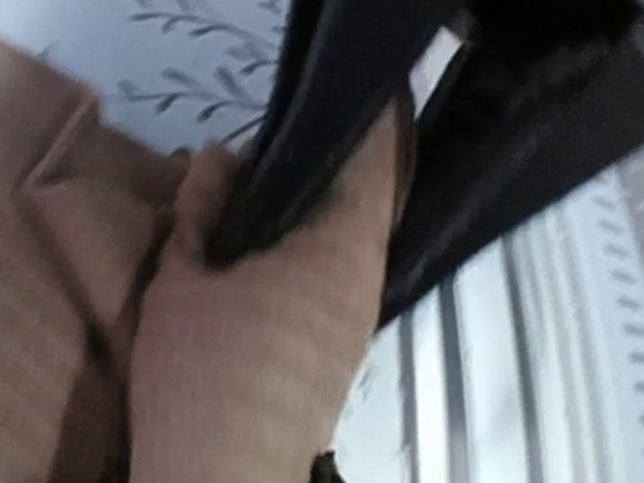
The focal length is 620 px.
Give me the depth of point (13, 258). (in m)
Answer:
0.102 m.
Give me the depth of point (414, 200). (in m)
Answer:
0.103 m.
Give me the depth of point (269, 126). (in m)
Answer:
0.100 m.
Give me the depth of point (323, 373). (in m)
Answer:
0.092 m.
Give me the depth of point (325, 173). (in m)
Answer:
0.094 m.
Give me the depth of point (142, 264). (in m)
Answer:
0.110 m.
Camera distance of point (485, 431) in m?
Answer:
0.153 m.
